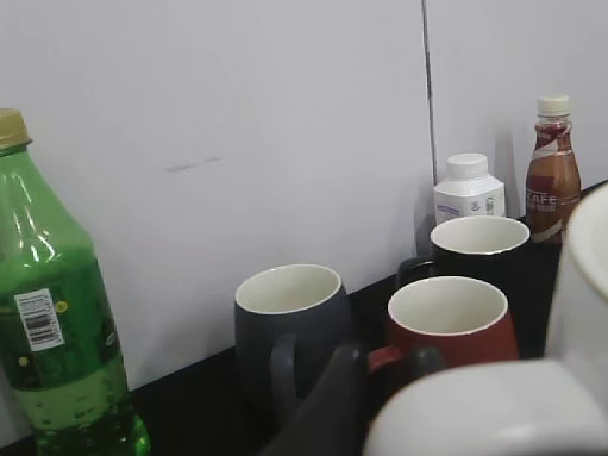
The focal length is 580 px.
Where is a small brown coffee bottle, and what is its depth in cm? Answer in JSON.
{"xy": [553, 181], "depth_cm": 63.1}
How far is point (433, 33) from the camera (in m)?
0.60
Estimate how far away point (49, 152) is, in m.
0.40
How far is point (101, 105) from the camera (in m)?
0.41
